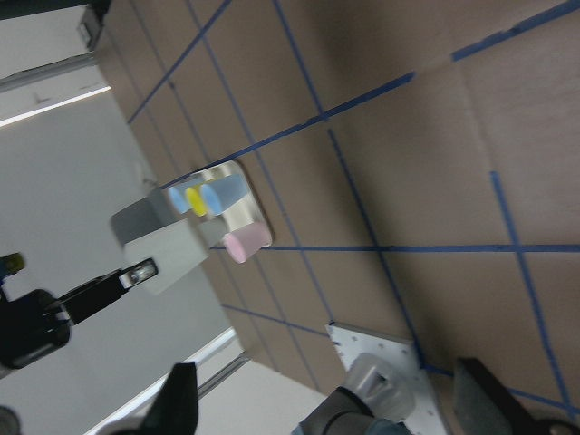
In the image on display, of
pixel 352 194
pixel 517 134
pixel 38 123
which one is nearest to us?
pixel 517 134

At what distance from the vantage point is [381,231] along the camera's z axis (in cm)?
68.6

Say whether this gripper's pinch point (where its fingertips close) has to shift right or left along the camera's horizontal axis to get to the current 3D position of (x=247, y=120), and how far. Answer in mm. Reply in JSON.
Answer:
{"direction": "left", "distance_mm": 105}

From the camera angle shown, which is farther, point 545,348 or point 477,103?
point 545,348

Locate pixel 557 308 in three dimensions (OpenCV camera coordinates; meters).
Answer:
(0.319, 0.114, 0.507)

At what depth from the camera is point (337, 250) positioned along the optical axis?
2.671ft

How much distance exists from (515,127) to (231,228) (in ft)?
2.672

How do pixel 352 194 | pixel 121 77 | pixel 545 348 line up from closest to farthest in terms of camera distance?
pixel 545 348
pixel 352 194
pixel 121 77

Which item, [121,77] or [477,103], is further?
[121,77]

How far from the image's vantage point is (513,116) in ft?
1.436

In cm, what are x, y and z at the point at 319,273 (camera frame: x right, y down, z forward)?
(5.2, 12.8, 91.1)

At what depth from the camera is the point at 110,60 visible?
126.6 cm

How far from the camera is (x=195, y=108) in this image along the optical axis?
984mm

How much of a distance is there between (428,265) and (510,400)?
54.7 cm

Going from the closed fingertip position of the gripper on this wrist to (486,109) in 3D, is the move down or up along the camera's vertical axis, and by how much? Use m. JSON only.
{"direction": "up", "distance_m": 0.175}

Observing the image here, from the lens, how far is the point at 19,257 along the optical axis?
511mm

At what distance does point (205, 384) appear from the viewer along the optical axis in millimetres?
1530

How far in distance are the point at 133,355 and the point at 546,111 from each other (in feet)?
7.879

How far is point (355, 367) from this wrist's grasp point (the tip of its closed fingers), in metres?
0.749

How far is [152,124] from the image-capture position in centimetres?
124.9

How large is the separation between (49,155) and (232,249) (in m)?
1.679

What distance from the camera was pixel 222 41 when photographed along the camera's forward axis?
0.771m

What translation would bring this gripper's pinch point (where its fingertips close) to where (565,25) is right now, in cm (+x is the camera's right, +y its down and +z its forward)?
(22.7, -22.6, 20.6)

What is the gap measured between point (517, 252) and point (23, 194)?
2.278 meters

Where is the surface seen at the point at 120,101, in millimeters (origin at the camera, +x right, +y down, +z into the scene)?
(-569, -368, 1365)

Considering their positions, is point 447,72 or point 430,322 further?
point 430,322

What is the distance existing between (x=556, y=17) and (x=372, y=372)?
66.4cm
